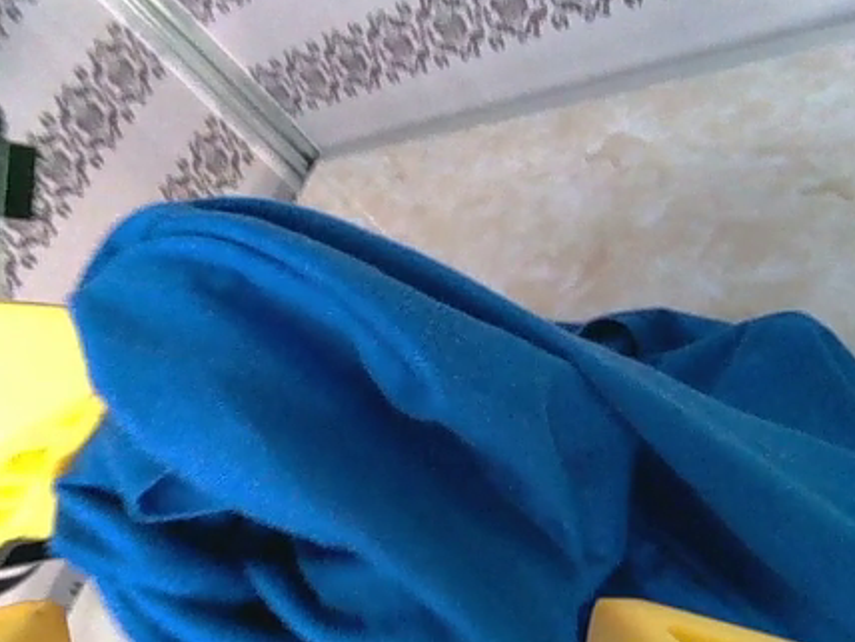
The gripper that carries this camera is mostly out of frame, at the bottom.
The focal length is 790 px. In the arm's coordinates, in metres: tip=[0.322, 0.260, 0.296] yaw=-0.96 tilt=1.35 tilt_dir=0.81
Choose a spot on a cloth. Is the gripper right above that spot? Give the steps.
Cloth: at (444, 515)
Going straight down, the gripper lands: below the image
Error right in the image ≈ 0.003 m
Error up in the image ≈ 0.031 m
Image right, in the arm's axes = (cos(yaw), sin(yaw)) = (cos(-0.96), sin(-0.96)) = (0.574, -0.819)
Image up, in the arm's axes = (-sin(yaw), cos(yaw)) = (0.819, 0.574)
Move = error right * image right + error up * image up = 0.003 * (0.574, -0.819) + 0.031 * (0.819, 0.574) = (0.027, 0.015) m
Target = tip + move = (0.322, 0.260) + (0.027, 0.015) = (0.349, 0.275) m
Length of the move = sqrt(0.027^2 + 0.015^2) = 0.031 m
Lined up (within 0.02 m)? 0.031 >= 0.02, so no
